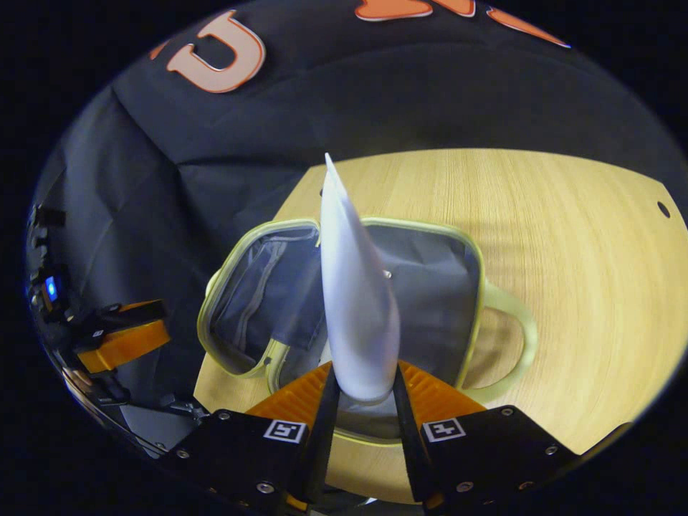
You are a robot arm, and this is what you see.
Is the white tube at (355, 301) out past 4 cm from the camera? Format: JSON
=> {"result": true}
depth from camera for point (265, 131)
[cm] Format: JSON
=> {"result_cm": 45.6}
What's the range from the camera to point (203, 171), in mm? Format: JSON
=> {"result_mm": 576}
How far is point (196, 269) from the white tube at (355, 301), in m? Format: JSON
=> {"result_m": 0.798}
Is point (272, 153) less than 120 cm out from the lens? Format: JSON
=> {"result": true}
